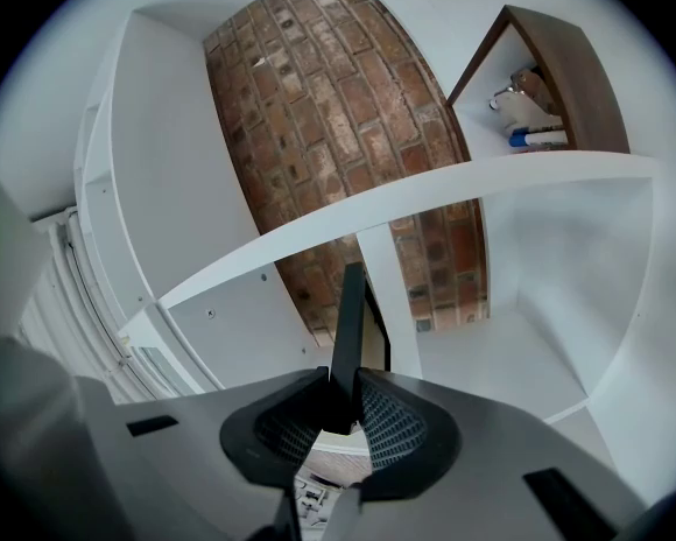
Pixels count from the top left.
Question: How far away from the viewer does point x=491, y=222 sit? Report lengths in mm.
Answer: 230 millimeters

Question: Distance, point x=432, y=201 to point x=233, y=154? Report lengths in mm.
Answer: 512 millimeters

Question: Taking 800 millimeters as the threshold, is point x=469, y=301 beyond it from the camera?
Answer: no

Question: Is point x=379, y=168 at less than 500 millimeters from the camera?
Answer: yes

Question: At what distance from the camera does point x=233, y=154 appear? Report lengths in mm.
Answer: 371 millimeters

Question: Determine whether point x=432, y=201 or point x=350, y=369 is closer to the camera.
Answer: point x=432, y=201

